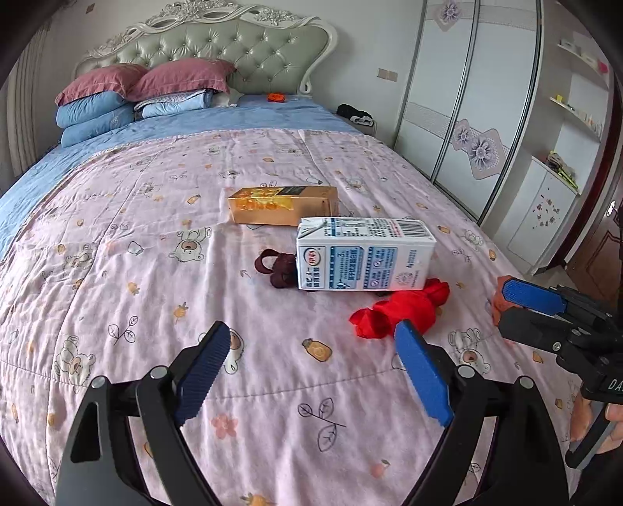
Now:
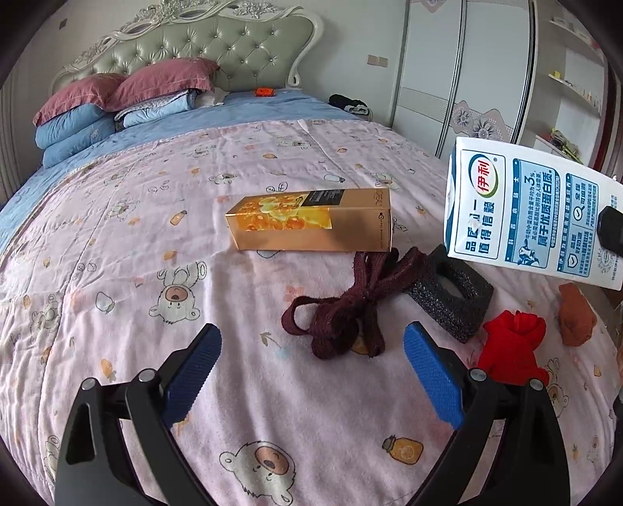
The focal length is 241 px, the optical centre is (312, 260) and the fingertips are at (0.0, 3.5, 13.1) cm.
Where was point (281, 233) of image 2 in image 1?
[263, 212]
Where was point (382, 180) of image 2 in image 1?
[353, 184]
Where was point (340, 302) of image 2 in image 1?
[292, 256]
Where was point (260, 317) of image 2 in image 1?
[241, 261]
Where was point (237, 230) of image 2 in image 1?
[235, 209]
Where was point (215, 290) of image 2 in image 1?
[215, 244]
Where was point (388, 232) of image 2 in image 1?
[329, 215]
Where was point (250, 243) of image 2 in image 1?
[242, 218]
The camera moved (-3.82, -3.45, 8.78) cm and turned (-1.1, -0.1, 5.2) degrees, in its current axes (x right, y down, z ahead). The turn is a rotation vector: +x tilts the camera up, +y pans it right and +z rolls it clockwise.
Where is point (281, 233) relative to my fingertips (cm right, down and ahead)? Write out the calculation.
Same point in image 1: (263, 212)
Lens distortion: too large to triangulate
Depth by eye: about 17.8 cm
Right of the camera = (x - centre x) * depth / focal length = (281 - 312) * 17.8 / 241 = -2.3 cm
Down from the camera = (y - centre y) * depth / focal length = (233 - 260) * 17.8 / 241 = -2.0 cm
Offset = (right, down, depth) - fingertips = (-2.3, -2.0, 17.8) - (0.0, 3.5, 13.1) = (-2.3, -5.5, 4.7) cm
If I closed now, would that point be between the fingertips? no
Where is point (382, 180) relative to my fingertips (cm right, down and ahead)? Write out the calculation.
Same point in image 1: (353, 184)
Lens distortion: too large to triangulate
Depth by eye: about 31.2 cm
Right of the camera: about 9.7 cm
Down from the camera: about -11.2 cm
Offset = (right, down, depth) - fingertips = (9.7, -11.2, 31.2) - (0.0, 3.5, 13.1) = (9.7, -14.7, 18.1) cm
If I closed now, would that point be between the fingertips? no
